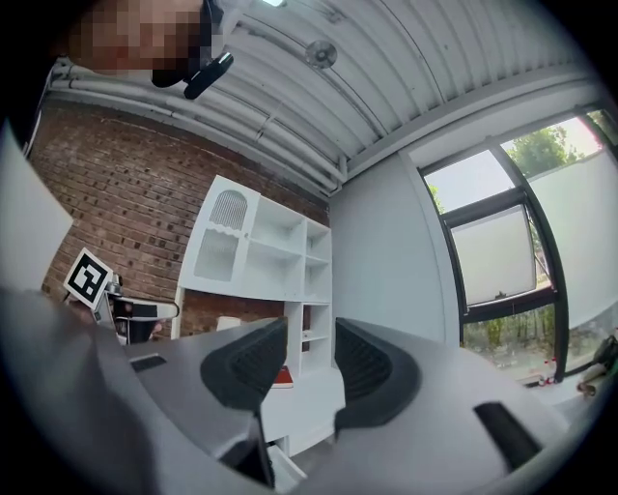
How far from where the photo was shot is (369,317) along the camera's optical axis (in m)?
1.120

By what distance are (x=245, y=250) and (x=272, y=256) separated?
35.1 centimetres

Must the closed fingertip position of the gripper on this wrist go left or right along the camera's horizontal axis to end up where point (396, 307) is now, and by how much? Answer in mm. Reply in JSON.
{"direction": "right", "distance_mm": 661}

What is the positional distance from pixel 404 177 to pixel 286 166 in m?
1.207

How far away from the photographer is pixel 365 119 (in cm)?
122.3

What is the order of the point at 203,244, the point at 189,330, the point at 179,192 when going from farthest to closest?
the point at 179,192, the point at 189,330, the point at 203,244

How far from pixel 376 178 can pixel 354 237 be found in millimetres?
731

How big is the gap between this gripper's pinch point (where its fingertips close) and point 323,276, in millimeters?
1153

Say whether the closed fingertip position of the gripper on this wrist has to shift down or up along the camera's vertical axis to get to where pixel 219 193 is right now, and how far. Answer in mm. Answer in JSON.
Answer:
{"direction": "up", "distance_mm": 367}

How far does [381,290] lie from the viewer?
3.670 ft

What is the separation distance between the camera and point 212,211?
0.693 metres

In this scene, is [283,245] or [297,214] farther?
[283,245]

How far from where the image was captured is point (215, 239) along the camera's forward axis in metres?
0.678

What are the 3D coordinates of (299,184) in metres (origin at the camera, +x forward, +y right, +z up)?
(1.725, -0.145, 0.796)

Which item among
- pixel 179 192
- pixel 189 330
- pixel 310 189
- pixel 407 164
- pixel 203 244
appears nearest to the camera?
pixel 203 244

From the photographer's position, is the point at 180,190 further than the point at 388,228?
No

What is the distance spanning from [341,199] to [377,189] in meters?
0.490

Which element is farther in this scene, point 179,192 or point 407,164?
point 407,164

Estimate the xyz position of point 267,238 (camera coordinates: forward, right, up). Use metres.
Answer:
(1.153, -0.353, 0.079)

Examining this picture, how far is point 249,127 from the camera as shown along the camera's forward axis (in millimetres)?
1027

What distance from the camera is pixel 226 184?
77.2cm

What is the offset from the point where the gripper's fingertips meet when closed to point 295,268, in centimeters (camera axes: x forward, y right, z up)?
(96.3, -10.8, -9.7)

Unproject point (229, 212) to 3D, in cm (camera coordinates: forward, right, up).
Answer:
(75.8, -46.9, 20.5)

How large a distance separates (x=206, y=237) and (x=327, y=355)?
3.747ft

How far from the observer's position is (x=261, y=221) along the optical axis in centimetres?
114.1

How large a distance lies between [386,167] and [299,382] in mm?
2062

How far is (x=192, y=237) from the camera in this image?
23.48 inches
